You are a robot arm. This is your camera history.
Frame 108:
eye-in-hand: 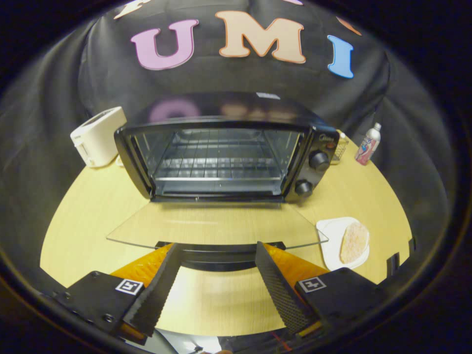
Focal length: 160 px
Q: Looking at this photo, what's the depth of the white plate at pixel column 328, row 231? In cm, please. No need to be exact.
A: 27
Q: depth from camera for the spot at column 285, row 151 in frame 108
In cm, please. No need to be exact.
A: 29
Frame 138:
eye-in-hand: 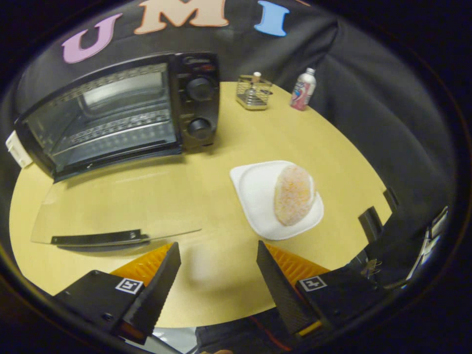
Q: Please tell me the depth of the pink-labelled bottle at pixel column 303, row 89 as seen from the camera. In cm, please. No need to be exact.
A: 41
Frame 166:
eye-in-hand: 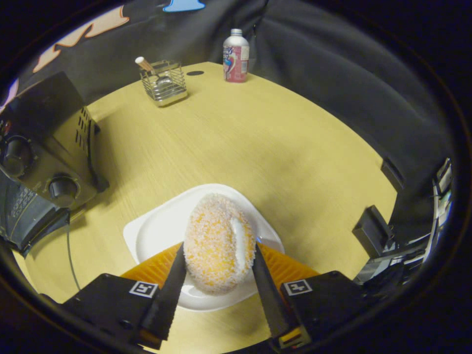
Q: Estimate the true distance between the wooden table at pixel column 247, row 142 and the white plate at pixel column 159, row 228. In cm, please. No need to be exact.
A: 18
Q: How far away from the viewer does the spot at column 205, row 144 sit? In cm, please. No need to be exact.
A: 22
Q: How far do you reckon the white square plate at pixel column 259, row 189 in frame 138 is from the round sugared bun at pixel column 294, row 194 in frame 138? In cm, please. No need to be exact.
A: 6
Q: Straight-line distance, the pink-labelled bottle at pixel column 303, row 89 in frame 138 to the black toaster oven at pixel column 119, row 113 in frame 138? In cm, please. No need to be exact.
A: 53
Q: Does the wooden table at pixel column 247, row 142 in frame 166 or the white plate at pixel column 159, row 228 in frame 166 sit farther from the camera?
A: wooden table
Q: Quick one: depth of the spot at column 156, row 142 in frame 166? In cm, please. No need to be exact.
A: 22
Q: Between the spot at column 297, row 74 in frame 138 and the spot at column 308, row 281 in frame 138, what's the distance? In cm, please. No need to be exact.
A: 91
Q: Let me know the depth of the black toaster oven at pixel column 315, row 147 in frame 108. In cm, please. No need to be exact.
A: 22
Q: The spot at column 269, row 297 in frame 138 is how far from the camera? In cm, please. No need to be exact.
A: 15
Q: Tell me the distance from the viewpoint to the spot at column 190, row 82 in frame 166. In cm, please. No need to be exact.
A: 34
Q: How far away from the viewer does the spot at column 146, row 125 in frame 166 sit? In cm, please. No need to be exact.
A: 24
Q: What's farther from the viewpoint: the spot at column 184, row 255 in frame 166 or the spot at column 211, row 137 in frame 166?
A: spot at column 211, row 137 in frame 166
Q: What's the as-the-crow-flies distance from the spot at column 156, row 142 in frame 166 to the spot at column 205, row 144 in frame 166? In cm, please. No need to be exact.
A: 8
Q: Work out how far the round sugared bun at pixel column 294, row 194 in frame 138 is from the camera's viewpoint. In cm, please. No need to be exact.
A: 24
